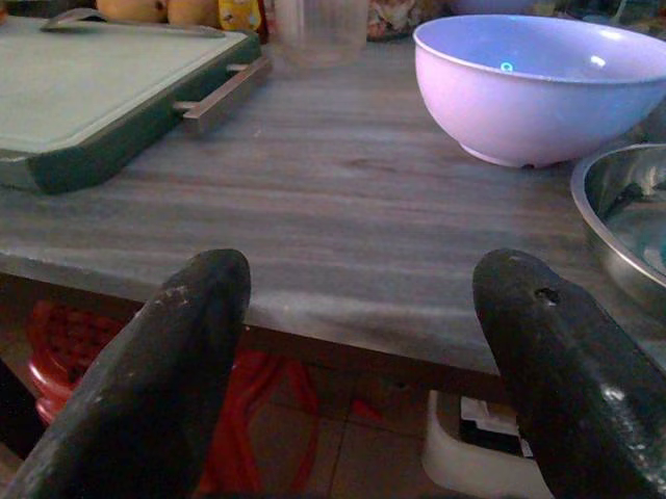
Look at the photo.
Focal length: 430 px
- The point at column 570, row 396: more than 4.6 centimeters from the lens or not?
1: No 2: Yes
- 2: Yes
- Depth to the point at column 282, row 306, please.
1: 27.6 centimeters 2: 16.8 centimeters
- 2: 16.8 centimeters
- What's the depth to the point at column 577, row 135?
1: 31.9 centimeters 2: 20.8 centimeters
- 2: 20.8 centimeters
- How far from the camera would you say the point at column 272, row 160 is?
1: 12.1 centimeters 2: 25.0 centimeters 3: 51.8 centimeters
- 2: 25.0 centimeters
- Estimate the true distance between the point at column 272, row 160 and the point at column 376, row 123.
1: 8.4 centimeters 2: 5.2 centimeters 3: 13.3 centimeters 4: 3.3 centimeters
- 1: 8.4 centimeters
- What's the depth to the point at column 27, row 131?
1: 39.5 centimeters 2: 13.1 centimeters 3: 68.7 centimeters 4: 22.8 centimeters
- 4: 22.8 centimeters
